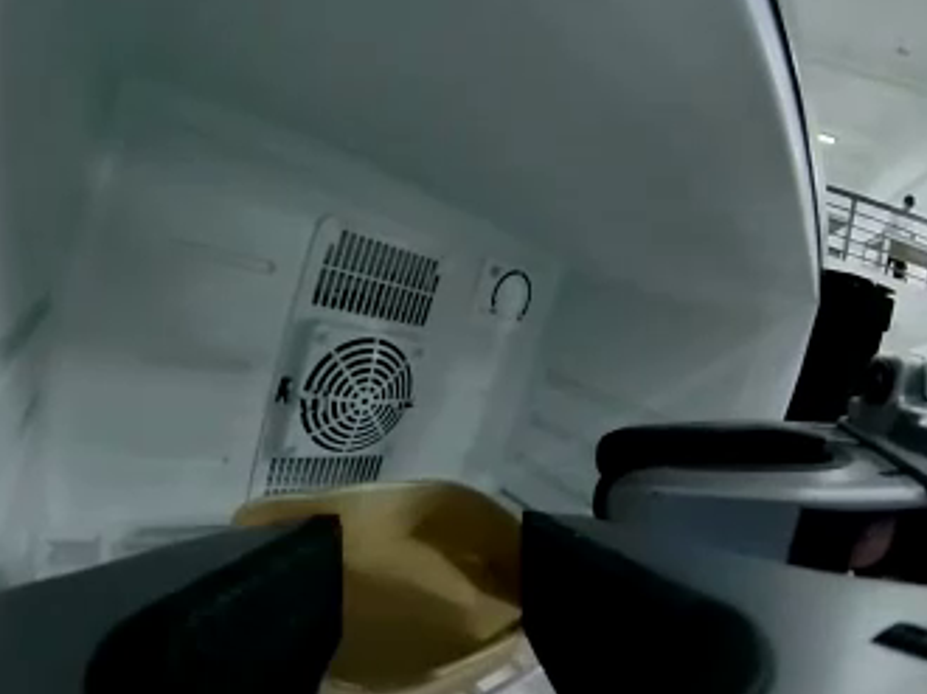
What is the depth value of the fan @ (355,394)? Depth: 0.263 meters.
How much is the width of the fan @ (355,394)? roughly 0.082 meters
